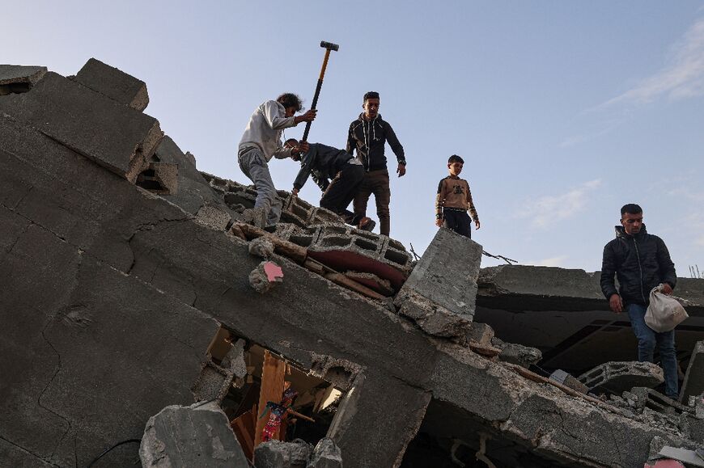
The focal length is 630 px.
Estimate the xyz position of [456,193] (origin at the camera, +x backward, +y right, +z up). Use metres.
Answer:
(-8.49, 1.41, 0.54)

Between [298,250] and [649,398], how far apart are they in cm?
370

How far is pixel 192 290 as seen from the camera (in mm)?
4883

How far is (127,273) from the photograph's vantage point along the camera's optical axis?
4855 millimetres

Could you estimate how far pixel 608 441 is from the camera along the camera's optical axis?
5.09 metres

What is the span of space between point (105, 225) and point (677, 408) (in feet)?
17.7

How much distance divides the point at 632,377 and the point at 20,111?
20.0 ft

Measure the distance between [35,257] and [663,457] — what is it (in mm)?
5074

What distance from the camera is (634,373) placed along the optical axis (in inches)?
247

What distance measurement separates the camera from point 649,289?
21.6ft

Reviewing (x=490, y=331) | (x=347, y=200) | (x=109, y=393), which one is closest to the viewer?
(x=109, y=393)

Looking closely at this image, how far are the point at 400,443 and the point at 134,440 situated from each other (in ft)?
6.34

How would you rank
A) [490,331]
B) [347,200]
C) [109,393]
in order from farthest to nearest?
[347,200] > [490,331] > [109,393]

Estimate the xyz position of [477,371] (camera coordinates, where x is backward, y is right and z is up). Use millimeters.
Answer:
(-5008, 999, -1092)

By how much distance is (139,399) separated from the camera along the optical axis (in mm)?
4516

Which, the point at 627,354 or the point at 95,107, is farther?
the point at 627,354

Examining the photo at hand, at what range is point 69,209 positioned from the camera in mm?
4938

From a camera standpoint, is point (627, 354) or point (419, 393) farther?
point (627, 354)

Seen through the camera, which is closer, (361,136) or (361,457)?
(361,457)

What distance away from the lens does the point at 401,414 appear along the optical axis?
4852 mm

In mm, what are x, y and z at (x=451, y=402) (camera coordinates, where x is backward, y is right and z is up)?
(-4926, 780, -1320)

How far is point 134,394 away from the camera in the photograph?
4527 mm

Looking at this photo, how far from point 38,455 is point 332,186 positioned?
493 cm
